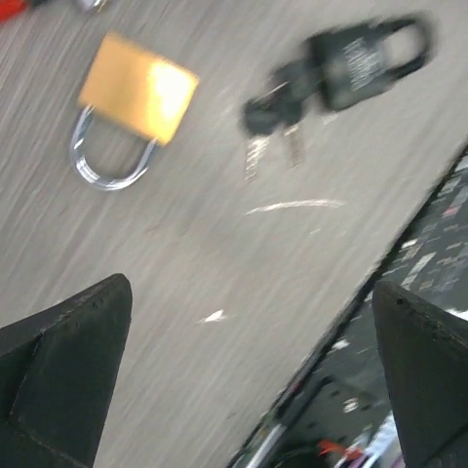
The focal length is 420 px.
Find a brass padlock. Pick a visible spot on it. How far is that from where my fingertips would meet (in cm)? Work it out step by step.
Where the fingertips would meet: at (249, 287), depth ≈ 14.9 cm
Brass padlock: at (136, 92), depth ≈ 28.6 cm
Ahead = object depth − fingertip depth = 28.6 − 14.9 = 13.7 cm
Right of the fingertips ≈ -7.8 cm
Down from the fingertips ≈ -11.6 cm
Distance = √(ahead² + right² + down²) = √(13.7² + (-7.8)² + (-11.6)²) = 19.6 cm
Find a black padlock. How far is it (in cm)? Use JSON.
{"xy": [358, 75], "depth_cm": 30.2}
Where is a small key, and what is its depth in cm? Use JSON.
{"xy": [260, 114], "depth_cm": 31.6}
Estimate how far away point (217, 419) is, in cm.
39.7
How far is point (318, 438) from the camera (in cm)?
41.3
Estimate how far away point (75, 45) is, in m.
0.285
